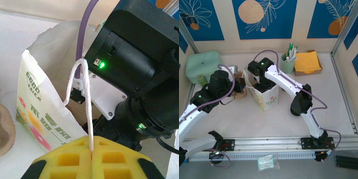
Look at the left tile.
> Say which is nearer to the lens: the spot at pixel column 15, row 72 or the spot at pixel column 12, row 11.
spot at pixel column 15, row 72
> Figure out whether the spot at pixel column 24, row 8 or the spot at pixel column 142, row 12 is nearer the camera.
spot at pixel column 142, row 12
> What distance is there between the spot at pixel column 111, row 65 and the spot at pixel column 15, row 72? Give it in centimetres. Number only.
37.4
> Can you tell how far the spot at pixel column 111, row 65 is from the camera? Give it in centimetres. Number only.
11.7
